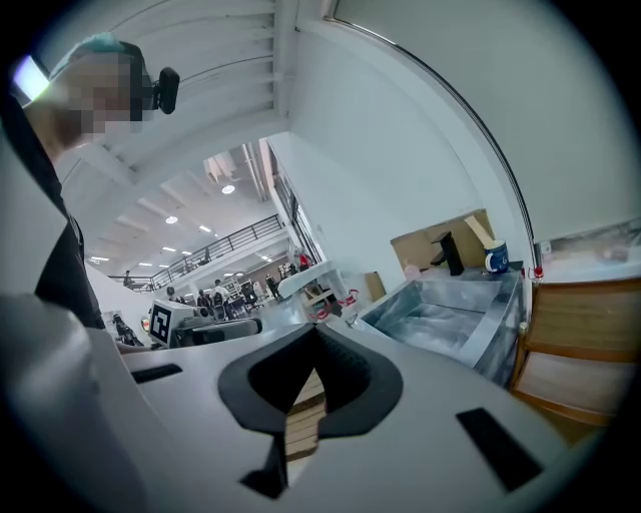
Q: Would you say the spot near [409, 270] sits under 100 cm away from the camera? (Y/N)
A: Y
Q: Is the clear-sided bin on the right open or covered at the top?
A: Open at the top
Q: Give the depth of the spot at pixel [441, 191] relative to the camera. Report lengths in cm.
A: 53 cm
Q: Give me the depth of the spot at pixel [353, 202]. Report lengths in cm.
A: 124 cm
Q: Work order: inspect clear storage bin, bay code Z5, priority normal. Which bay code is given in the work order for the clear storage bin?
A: The bay code given is Z5.
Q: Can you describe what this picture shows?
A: A fisheye view over a pale gripper with black parts shows a person with a blurred face leaning in at the left, a clear-sided bin and a wooden frame at the right, and a large white hall with a railed upper level behind.
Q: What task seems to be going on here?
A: Unclear, perhaps testing or setting up a gripper
